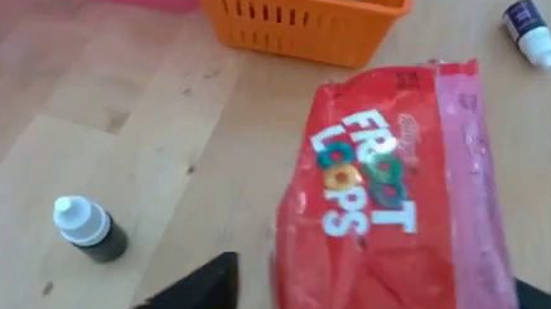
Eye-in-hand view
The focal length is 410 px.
Which direction, right or left, would you tug the snack packet near <394, 289> to get it nearer the middle of the image? Left
If things can only be pushed rightward in the camera's view, which of the small white-capped dark bottle near <86, 225> or the snack packet near <394, 289> should be pushed to widen the gap between them? The snack packet
Pulled directly away from the camera, would the small white-capped dark bottle near <86, 225> lead the way ahead of the snack packet near <394, 289>? Yes
Stitching this image onto the left end of a panorama, would the small white-capped dark bottle near <86, 225> sit nearer the stitch line than the far edge? No
Suppose a person claims the small white-capped dark bottle near <86, 225> is farther from the lens than the snack packet near <394, 289>. Is that person right or wrong? Right
